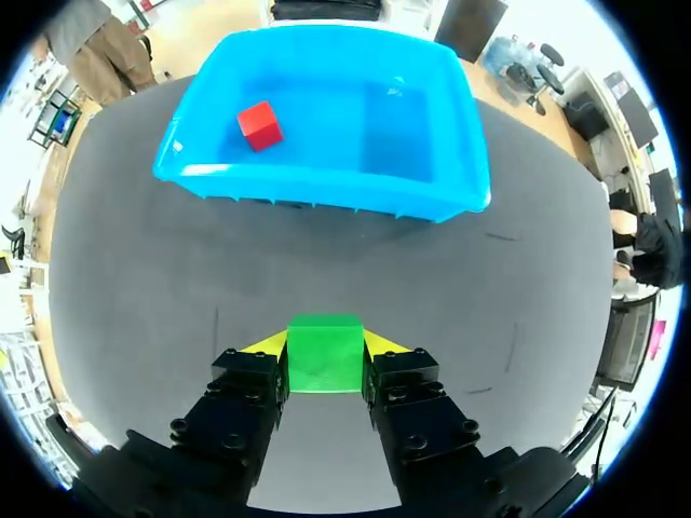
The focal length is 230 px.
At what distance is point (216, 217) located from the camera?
0.618 feet

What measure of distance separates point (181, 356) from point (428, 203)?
25.5 centimetres

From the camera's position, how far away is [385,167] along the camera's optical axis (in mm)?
188

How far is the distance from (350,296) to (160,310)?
19.2 centimetres

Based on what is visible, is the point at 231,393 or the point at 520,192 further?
the point at 520,192

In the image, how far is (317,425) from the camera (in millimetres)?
167

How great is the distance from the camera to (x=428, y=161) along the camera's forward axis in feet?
0.616

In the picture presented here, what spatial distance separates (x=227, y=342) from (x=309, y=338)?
0.122 metres

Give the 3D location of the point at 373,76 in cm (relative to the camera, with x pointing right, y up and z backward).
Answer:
(4.1, 18.3, -18.4)

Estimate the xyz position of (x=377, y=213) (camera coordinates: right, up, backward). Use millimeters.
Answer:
(37, 32, -187)

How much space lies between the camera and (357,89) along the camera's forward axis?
196 millimetres

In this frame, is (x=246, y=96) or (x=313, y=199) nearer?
(x=313, y=199)

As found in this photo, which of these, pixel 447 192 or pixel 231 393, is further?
pixel 447 192

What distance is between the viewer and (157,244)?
0.188m

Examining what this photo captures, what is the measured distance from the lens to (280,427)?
0.167 meters

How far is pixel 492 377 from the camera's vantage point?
170 millimetres

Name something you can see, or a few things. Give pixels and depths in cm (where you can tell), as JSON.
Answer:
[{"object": "green cube", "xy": [324, 355], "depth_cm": 9.7}, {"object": "blue box", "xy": [324, 191]}]

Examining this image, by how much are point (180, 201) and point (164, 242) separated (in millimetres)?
45
